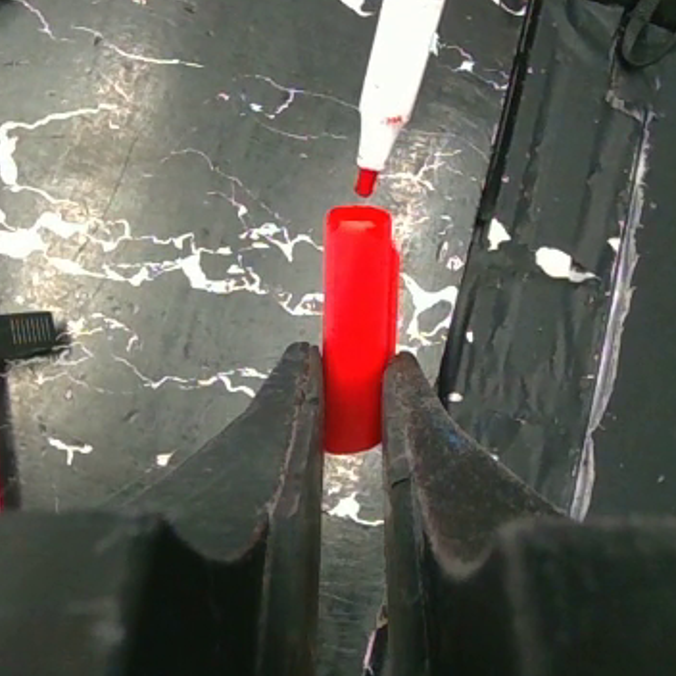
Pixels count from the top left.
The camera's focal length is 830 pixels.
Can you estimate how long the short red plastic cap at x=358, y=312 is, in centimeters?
My estimate is 4.2 centimeters.
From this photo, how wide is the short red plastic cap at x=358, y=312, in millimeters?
The short red plastic cap at x=358, y=312: about 12 millimeters.
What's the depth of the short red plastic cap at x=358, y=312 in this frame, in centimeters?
Its depth is about 13.6 centimeters.
